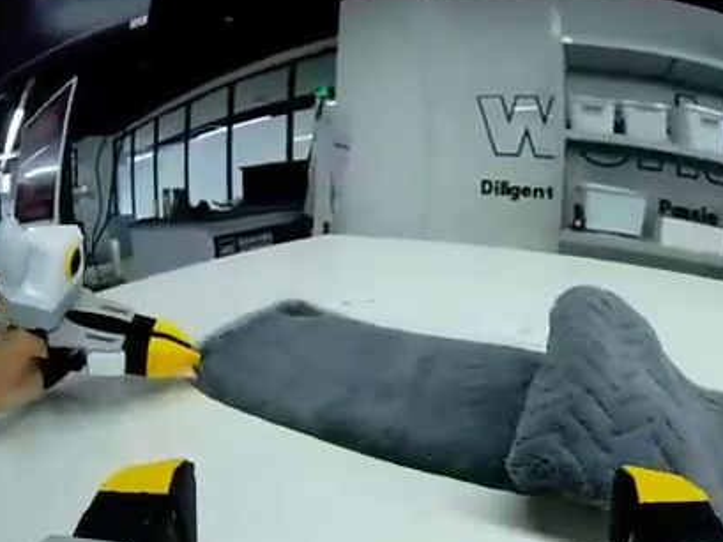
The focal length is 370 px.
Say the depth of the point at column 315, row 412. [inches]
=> approx. 9.3 inches
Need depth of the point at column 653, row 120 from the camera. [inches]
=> approx. 57.7 inches
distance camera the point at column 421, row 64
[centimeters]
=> approx. 249.0 centimeters
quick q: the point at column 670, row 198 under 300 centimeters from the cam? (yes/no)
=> yes
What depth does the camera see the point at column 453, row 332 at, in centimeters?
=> approx. 39.2 centimeters
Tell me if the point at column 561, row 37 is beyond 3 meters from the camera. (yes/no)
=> no
